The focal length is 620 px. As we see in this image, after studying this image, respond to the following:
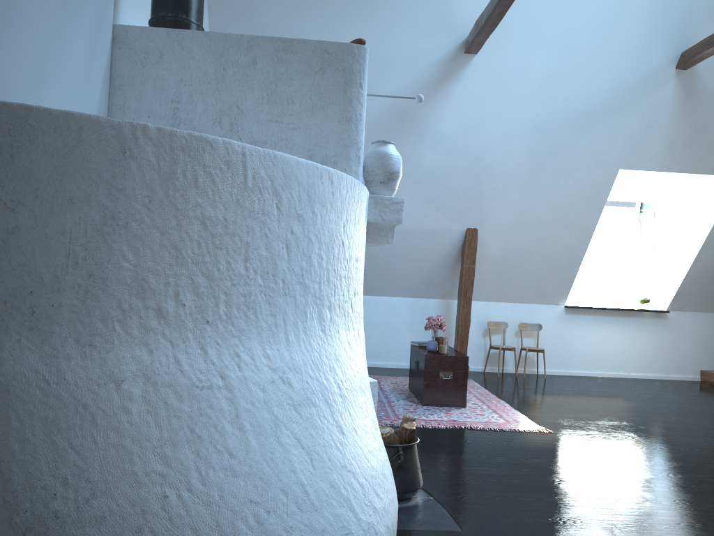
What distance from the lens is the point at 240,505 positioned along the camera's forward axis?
1608 millimetres

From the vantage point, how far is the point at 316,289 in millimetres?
2203

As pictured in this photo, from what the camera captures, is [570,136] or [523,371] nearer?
[570,136]

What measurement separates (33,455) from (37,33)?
4.73ft

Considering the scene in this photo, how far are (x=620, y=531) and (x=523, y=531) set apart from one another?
1.64 ft

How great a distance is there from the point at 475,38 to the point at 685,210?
4296 mm

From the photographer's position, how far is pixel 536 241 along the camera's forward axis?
305 inches

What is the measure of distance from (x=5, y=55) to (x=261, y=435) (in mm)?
1414

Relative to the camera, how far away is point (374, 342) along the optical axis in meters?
8.31

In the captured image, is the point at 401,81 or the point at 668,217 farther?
the point at 668,217

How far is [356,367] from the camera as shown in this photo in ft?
7.87

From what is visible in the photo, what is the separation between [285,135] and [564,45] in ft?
14.3

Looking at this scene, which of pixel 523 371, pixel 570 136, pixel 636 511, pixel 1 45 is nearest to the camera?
pixel 1 45

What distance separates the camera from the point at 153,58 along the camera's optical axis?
9.42ft

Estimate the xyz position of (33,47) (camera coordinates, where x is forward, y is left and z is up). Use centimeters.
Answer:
(210, 110, 75)

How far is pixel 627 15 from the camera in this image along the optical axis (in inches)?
236

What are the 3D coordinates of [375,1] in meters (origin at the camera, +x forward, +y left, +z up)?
(5.88, -0.18, 2.53)

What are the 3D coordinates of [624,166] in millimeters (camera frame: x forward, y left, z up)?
(7077, -3060, 1161)

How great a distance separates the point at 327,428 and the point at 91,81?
1.79 metres

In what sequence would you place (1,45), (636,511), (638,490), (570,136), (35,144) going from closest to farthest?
(35,144) < (1,45) < (636,511) < (638,490) < (570,136)

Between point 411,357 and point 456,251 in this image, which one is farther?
point 456,251

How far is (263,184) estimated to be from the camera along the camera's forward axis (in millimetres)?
1957

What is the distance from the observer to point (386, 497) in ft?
6.71
